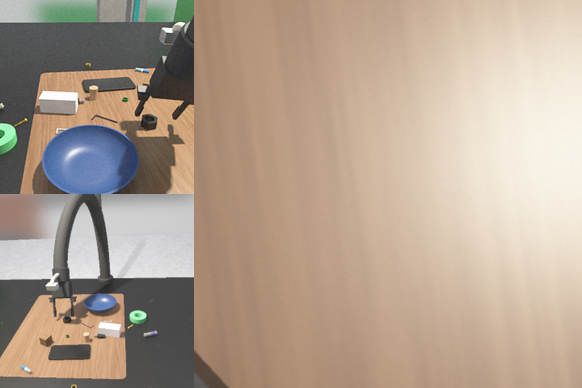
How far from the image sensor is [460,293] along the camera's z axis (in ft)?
0.545

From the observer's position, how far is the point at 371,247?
0.543ft

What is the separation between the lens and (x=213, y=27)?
166 millimetres

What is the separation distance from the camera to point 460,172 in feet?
0.550

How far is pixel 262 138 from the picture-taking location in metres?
0.166

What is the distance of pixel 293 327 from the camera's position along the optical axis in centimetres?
16.3
